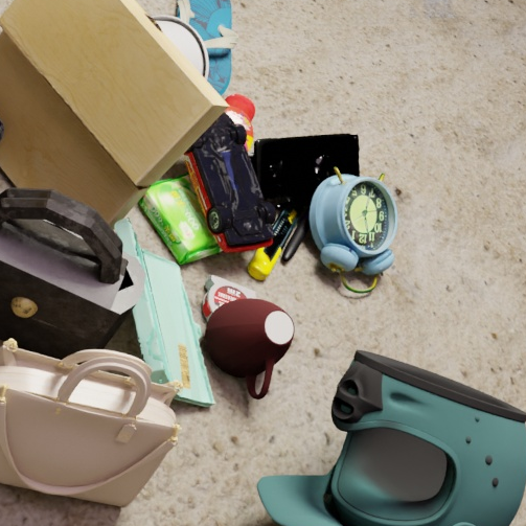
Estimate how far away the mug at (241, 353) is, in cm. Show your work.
Edges: (264, 299), (228, 374)
Real span ~ 9.0 cm
Span in the image = sqrt((264 - 228)**2 + (374 - 299)**2) = 83 px
Focal length ~ 960 px
Depth = focal length * real span / span in the image = 960 * 9.0 / 83 = 104.1 cm
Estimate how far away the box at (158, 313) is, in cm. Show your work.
Edges: (120, 220), (208, 407)
Real span ~ 22.2 cm
Span in the image = sqrt((208 - 120)**2 + (407 - 220)**2) = 207 px
Depth = focal length * real span / span in the image = 960 * 22.2 / 207 = 103.0 cm
